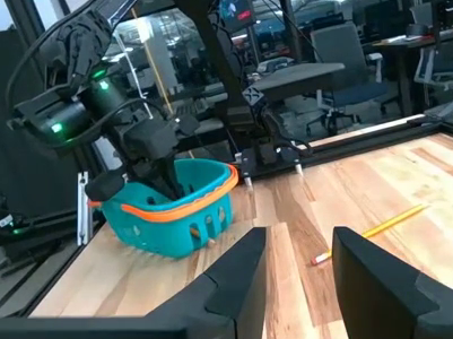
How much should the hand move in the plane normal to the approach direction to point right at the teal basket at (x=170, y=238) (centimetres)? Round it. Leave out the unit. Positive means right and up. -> [-14, -19]
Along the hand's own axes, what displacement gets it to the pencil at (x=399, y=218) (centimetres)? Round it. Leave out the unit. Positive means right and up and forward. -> [16, -16, 33]
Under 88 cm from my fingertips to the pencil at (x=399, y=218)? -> Yes
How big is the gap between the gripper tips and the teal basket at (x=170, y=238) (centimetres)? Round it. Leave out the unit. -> 42
